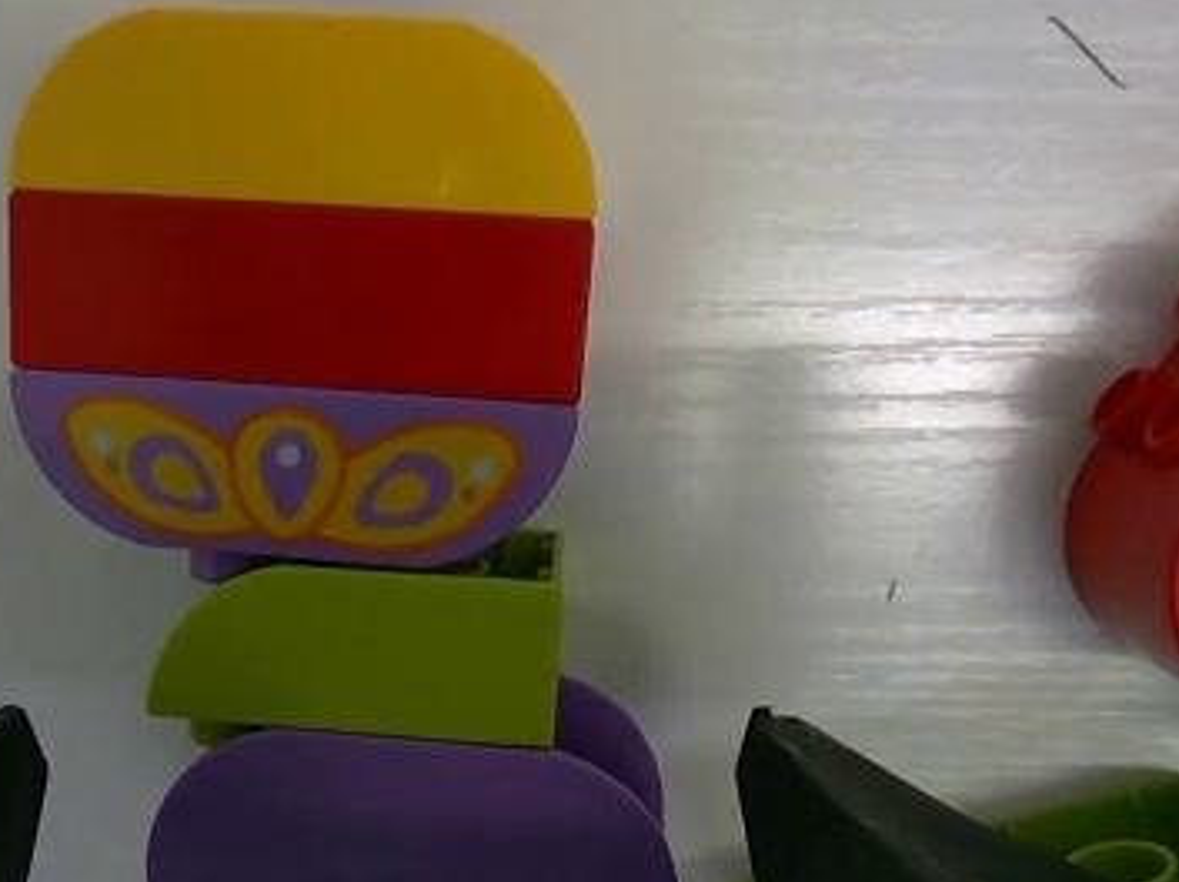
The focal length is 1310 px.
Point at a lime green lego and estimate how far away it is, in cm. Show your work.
Location: (442, 656)
Opposite edges: (172, 638), (559, 638)
Apparent span = 559 - 172 = 387 px
Physical span ~ 4.4 cm
Depth = focal length * physical span / apparent span = 1310 * 4.4 / 387 = 14.9 cm
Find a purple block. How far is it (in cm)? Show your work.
Location: (158, 472)
Opposite edges: (42, 469), (538, 502)
Apparent span = sqrt((538 - 42)**2 + (502 - 469)**2) = 497 px
Physical span ~ 5.6 cm
Depth = focal length * physical span / apparent span = 1310 * 5.6 / 497 = 14.8 cm
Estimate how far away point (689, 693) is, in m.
0.177
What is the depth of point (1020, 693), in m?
0.172
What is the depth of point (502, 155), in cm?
13.6
